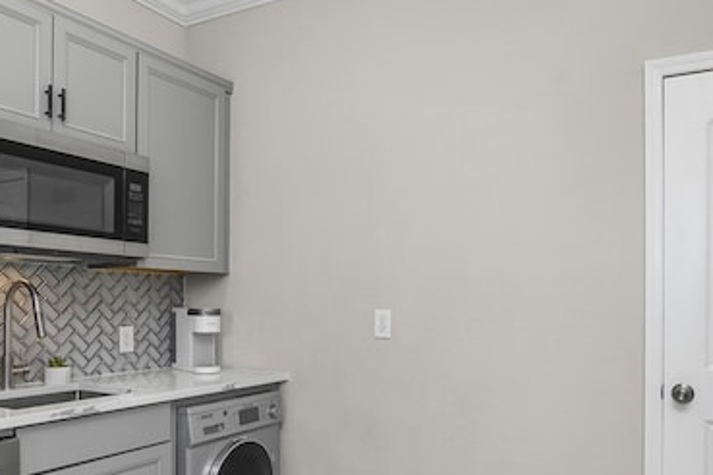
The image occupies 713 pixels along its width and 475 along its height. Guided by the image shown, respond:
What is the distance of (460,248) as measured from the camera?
2699 millimetres

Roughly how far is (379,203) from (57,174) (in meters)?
1.28

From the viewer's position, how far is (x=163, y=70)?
300cm

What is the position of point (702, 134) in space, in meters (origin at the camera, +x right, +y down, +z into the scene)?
(1.19, -0.35, 2.27)

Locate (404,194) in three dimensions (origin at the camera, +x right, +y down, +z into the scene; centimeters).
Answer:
(21, -18, 286)

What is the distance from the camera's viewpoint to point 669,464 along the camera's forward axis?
2223 mm

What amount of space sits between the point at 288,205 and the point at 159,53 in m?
0.86

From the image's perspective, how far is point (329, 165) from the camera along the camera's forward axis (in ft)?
10.1

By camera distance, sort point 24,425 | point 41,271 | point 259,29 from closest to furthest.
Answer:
point 24,425
point 41,271
point 259,29

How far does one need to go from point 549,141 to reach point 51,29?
189 centimetres

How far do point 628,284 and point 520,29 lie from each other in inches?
42.5

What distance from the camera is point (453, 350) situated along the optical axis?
268 centimetres

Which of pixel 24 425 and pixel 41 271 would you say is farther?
pixel 41 271

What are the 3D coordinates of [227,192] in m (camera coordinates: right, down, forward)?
(-0.64, -0.22, 3.33)

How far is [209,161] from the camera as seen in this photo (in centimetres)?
323

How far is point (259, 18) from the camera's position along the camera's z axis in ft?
11.0

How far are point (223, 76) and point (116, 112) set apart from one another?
0.81 m

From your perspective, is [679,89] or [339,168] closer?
[679,89]

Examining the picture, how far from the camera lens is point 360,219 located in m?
2.96

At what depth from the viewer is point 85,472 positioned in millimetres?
2148

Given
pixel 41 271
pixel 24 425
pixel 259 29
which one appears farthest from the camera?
pixel 259 29

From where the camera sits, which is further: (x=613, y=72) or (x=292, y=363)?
(x=292, y=363)

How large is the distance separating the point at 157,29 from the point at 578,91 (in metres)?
2.11
